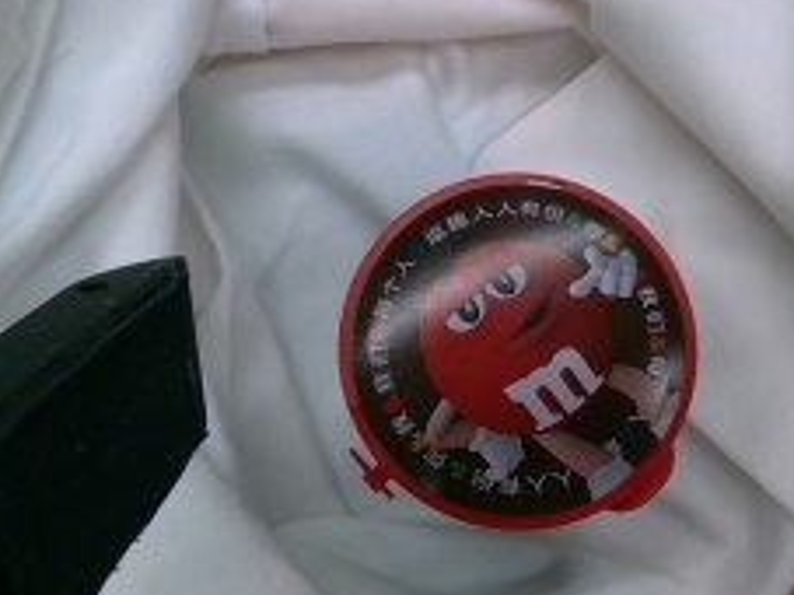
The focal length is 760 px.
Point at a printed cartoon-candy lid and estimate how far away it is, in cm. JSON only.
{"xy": [515, 327], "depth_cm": 13.4}
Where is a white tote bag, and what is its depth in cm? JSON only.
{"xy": [187, 61], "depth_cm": 17.9}
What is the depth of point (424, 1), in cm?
21.1
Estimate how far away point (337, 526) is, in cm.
18.6
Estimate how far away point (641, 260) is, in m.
0.140
